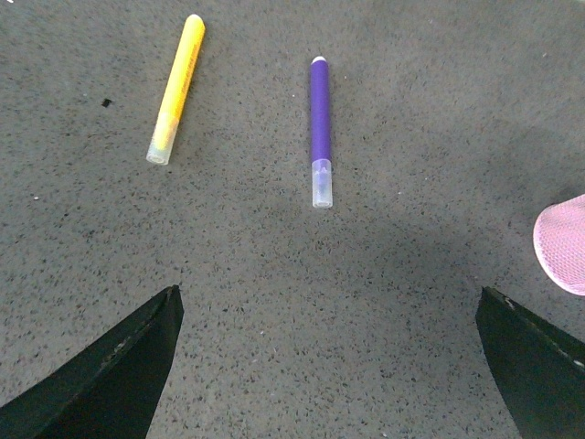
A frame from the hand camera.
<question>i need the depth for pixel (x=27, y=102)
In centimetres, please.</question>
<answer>26.7 centimetres.</answer>
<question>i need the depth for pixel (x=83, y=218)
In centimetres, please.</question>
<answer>24.7 centimetres.</answer>
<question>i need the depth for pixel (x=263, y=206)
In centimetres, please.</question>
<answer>27.2 centimetres.</answer>
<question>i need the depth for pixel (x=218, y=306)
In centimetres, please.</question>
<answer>24.3 centimetres.</answer>
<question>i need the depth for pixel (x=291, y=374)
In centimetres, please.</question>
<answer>23.8 centimetres.</answer>
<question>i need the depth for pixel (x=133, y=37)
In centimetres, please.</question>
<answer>30.2 centimetres.</answer>
